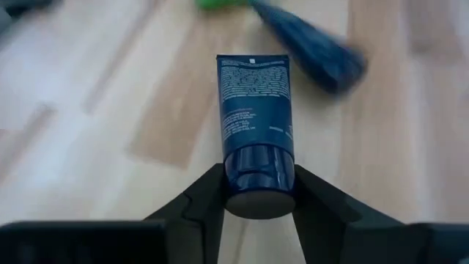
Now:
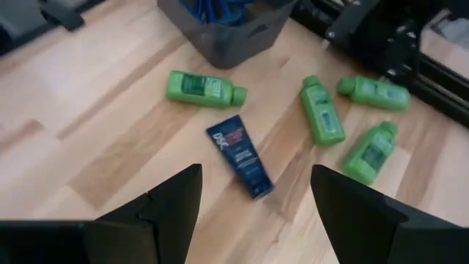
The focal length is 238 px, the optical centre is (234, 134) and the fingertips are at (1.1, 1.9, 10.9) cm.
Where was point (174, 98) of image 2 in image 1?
[209, 5]
